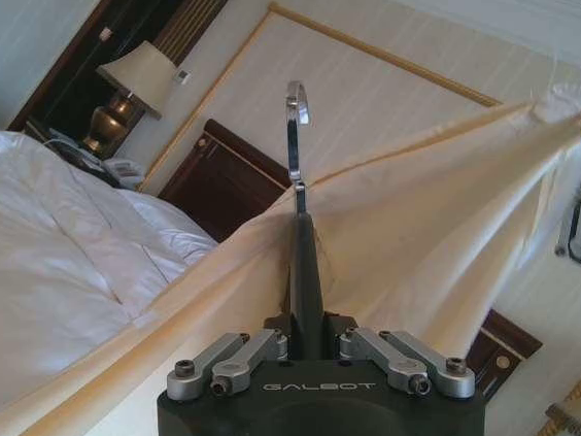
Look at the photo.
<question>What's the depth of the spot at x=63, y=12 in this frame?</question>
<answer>roughly 3.12 metres</answer>
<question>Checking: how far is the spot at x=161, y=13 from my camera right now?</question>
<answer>roughly 3.44 metres</answer>
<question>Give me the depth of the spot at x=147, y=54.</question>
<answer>roughly 2.37 metres</answer>
